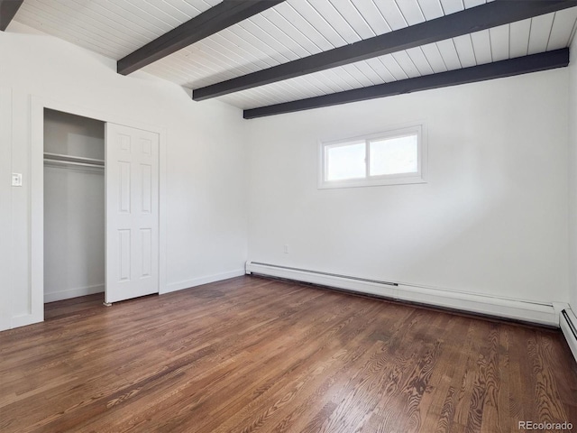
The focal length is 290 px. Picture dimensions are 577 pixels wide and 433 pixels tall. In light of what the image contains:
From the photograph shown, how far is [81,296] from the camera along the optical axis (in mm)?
3541

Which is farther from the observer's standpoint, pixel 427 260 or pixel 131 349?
pixel 427 260

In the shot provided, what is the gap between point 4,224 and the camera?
97.7 inches

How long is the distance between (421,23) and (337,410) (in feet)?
9.31

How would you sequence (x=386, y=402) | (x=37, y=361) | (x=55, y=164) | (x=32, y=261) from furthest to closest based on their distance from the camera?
(x=55, y=164), (x=32, y=261), (x=37, y=361), (x=386, y=402)

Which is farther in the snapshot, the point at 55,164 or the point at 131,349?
the point at 55,164

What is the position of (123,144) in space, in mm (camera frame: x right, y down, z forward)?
(-1882, -820, 3295)

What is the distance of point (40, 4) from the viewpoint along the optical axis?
2.26 meters

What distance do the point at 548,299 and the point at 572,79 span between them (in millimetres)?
1964

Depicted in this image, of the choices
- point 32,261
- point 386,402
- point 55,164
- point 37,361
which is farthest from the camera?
point 55,164

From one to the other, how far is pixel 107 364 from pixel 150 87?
3.04m

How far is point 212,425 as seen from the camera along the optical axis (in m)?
1.41

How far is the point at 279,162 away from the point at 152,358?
126 inches

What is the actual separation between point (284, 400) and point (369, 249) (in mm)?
2430

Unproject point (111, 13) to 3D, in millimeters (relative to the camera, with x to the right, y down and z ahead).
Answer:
(-1443, -1655, 2346)

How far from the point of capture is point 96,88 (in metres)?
3.04

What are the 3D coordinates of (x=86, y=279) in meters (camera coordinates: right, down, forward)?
(-2.55, 0.79, 3.62)

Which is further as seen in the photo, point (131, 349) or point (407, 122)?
point (407, 122)

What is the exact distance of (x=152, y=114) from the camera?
355cm

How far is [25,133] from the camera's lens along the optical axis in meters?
2.59

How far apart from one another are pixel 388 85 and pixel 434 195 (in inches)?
56.7

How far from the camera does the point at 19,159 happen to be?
8.39 feet

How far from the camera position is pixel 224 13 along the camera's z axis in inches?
85.0
